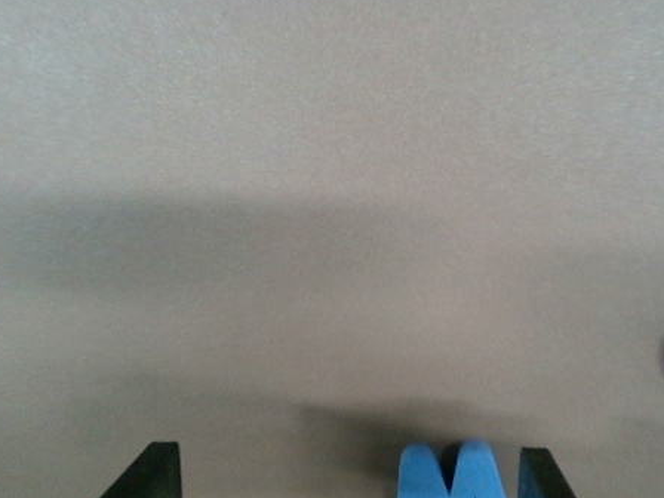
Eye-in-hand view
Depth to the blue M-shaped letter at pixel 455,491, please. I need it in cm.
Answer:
Depth: 18.2 centimetres.
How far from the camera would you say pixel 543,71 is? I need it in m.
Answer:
Pixel 543,71 sits about 0.165 metres away.
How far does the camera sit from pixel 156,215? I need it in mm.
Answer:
Maybe 194 millimetres.
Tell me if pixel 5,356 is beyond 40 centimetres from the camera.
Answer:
No.
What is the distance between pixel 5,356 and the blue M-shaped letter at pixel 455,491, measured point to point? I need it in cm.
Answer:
I'd say 16.3 centimetres.
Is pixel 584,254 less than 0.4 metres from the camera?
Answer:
Yes.
